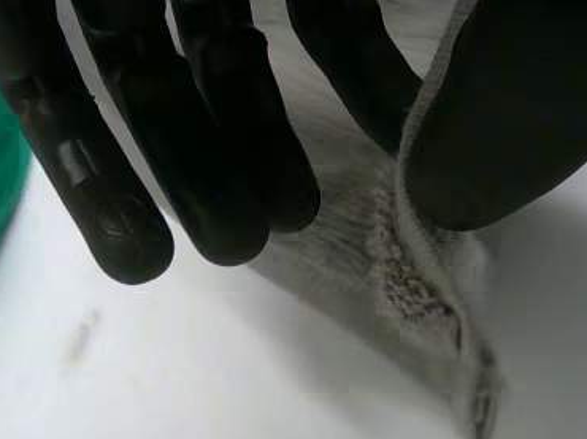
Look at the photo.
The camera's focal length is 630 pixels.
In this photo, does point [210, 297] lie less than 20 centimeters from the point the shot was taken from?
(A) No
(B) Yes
A
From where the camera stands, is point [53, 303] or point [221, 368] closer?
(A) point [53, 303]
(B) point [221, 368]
B
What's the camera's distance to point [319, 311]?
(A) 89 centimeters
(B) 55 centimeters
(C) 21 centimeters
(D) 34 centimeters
C
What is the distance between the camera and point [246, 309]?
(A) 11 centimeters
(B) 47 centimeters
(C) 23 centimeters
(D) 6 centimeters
C
